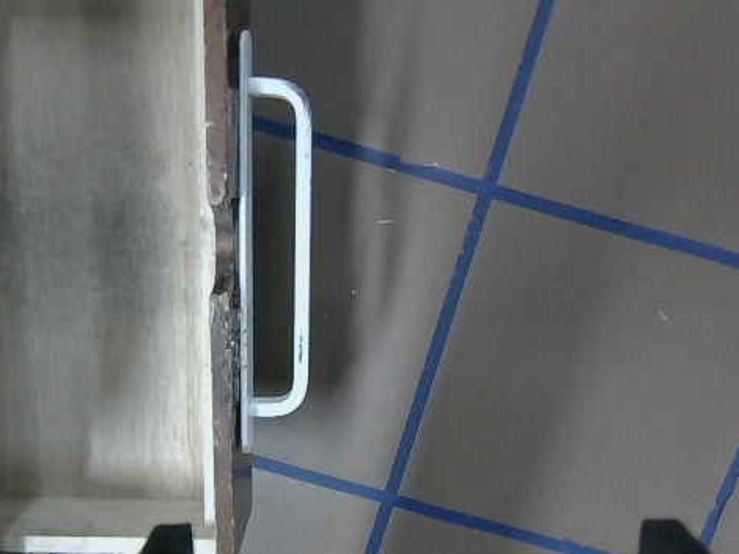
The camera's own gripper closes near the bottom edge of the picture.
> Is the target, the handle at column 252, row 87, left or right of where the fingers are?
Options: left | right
left
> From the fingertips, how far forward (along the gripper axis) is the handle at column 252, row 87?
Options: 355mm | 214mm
214mm
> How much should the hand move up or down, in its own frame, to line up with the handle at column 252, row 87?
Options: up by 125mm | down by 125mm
up by 125mm
